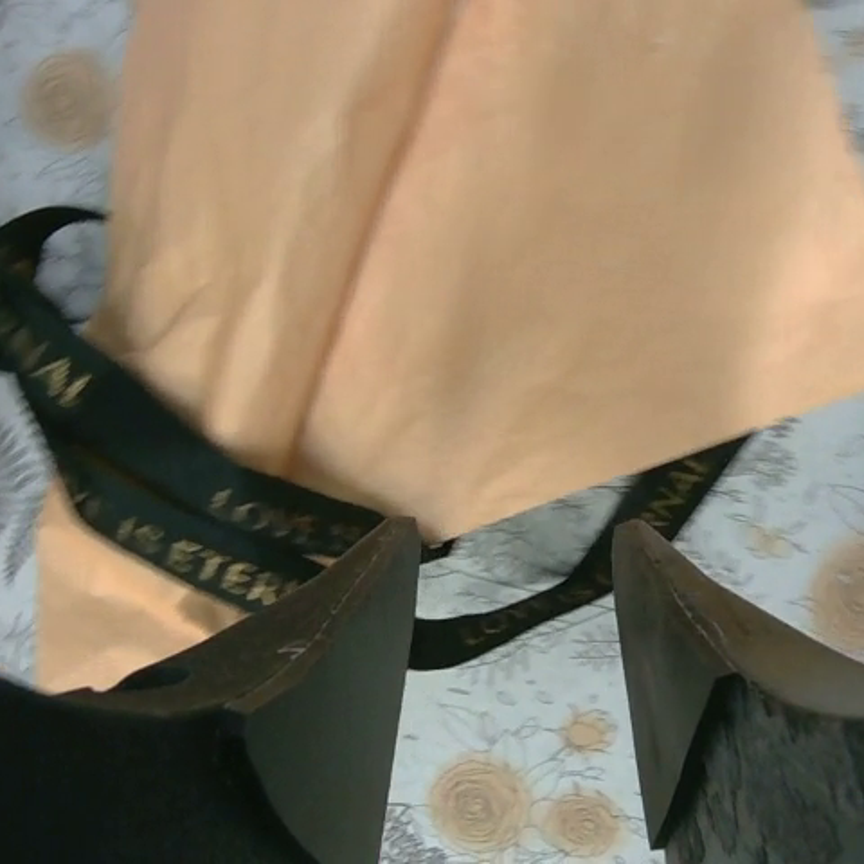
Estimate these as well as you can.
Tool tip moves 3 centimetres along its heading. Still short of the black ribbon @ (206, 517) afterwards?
yes
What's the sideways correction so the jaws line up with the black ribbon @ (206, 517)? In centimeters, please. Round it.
left by 9 centimetres
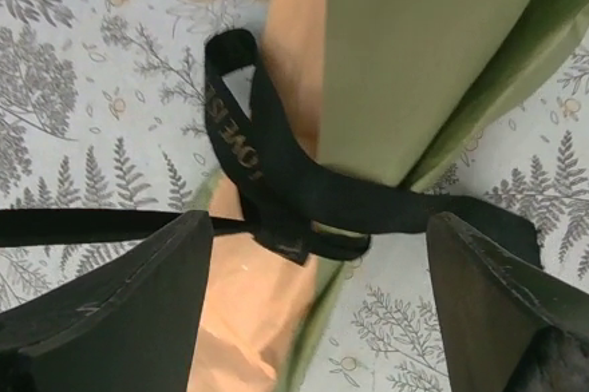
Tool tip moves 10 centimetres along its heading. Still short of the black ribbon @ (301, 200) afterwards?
no
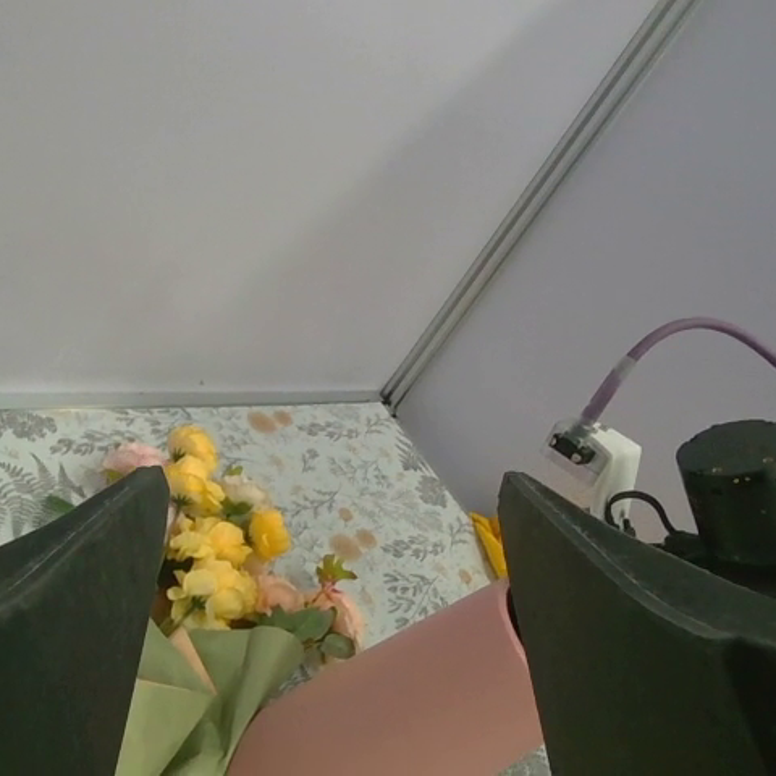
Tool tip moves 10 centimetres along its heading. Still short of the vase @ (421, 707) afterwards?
no
